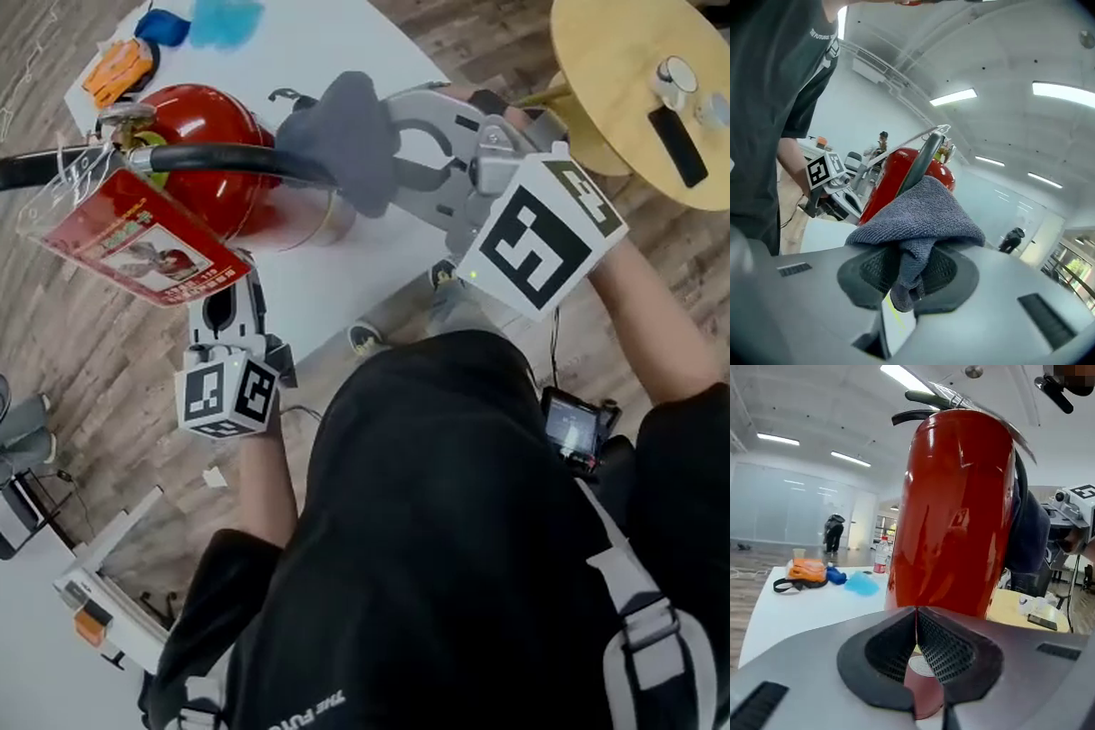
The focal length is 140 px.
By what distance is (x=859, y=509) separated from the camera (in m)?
4.892

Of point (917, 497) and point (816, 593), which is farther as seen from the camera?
point (816, 593)

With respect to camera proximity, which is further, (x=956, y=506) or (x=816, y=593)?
(x=816, y=593)

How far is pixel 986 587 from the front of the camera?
0.122 meters

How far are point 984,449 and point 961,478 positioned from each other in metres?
0.037

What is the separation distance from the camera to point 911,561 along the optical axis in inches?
5.04

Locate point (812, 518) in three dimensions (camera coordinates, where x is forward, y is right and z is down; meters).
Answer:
(3.860, -3.291, -0.914)

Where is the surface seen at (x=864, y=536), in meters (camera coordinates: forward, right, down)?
(5.227, -1.890, -0.419)

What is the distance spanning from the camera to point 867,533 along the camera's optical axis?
5.290 metres

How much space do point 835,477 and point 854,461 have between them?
49.04 inches

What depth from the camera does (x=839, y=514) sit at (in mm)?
4426

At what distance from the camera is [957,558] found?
0.113 m

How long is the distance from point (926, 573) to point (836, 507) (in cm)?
517.3

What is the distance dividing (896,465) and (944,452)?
217.04 inches

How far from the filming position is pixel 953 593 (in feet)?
0.392

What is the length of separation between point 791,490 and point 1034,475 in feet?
20.243

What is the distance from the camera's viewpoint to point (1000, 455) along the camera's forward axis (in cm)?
9.8

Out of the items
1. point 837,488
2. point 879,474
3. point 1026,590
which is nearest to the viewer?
point 1026,590

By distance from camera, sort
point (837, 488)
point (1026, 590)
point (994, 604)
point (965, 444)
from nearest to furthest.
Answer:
point (965, 444)
point (994, 604)
point (1026, 590)
point (837, 488)

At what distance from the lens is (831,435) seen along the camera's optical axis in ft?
10.092

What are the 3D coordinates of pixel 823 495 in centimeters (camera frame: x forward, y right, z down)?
(393.8, -300.9, -172.6)

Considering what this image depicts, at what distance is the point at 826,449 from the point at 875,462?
1.838 meters

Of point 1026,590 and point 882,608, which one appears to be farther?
point 1026,590
